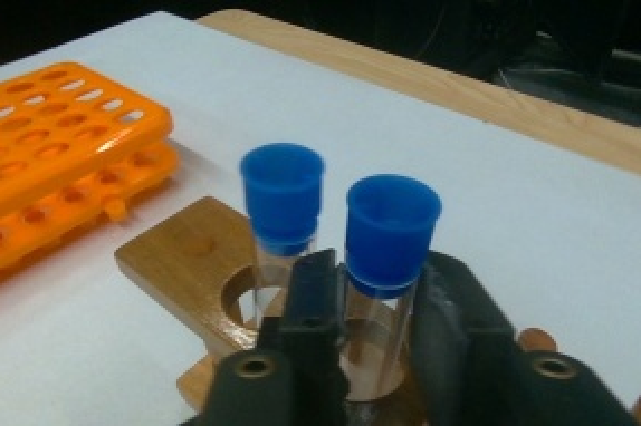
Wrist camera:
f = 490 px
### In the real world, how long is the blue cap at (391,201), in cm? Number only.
1.9

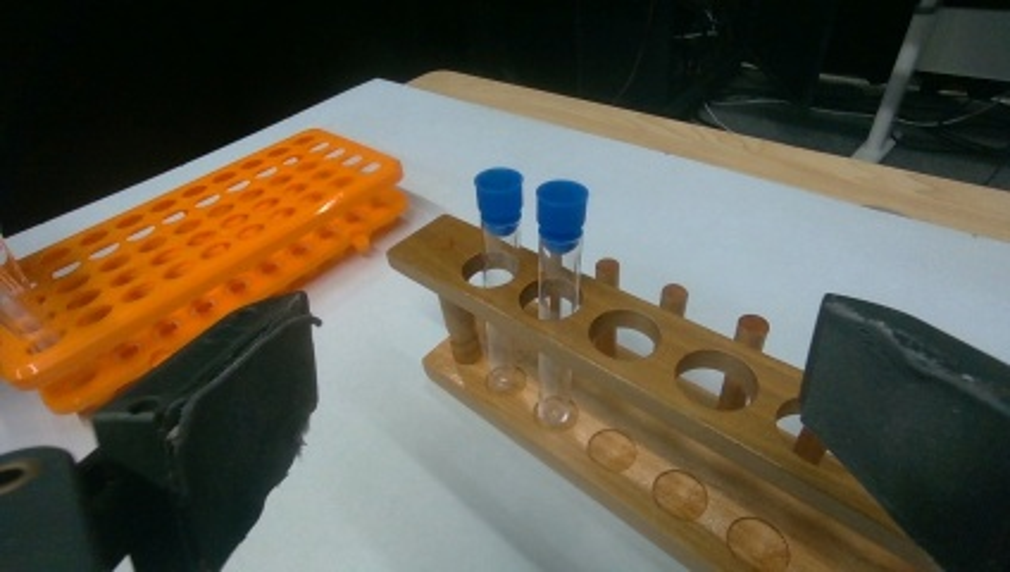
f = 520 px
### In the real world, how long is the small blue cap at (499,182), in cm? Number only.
2.3

